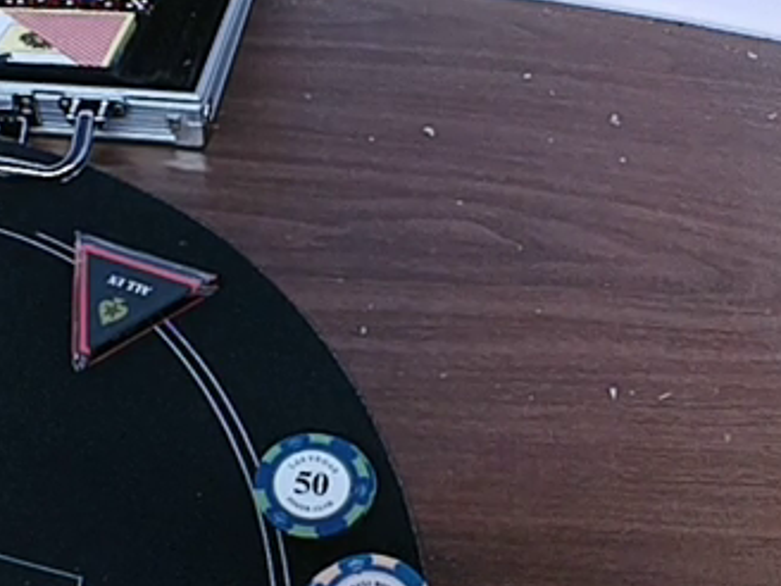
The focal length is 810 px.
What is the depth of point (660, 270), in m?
0.359
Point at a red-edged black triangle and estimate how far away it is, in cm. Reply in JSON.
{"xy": [127, 291], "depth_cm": 33.0}
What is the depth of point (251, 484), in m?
0.278
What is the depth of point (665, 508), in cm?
27.5
